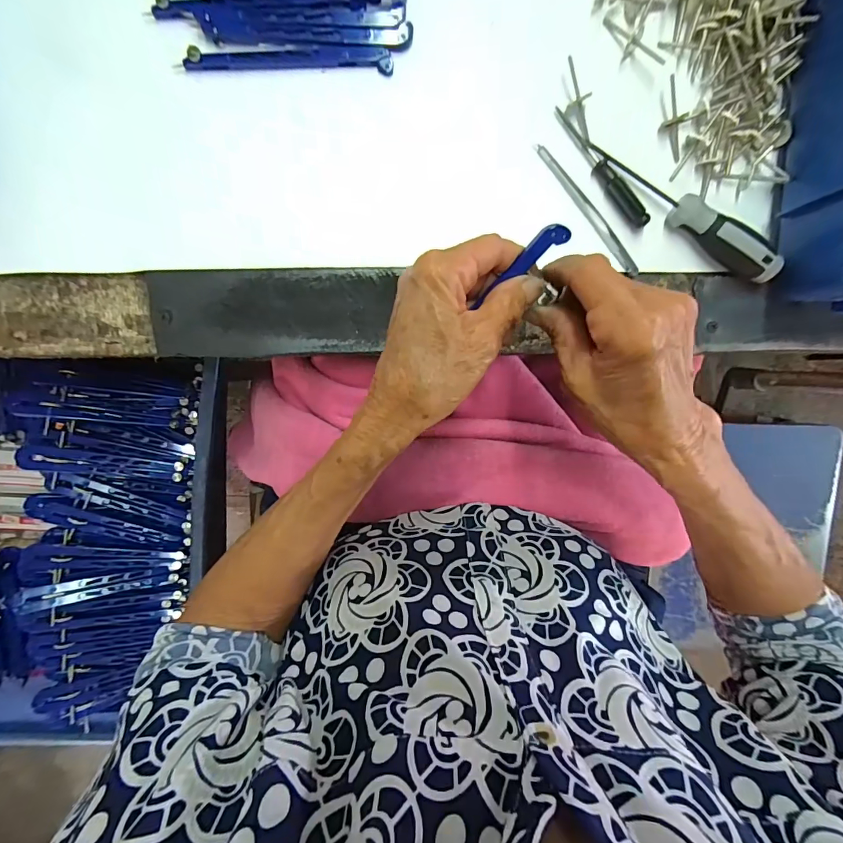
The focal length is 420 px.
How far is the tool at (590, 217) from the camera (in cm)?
27.8
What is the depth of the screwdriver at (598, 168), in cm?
27.3
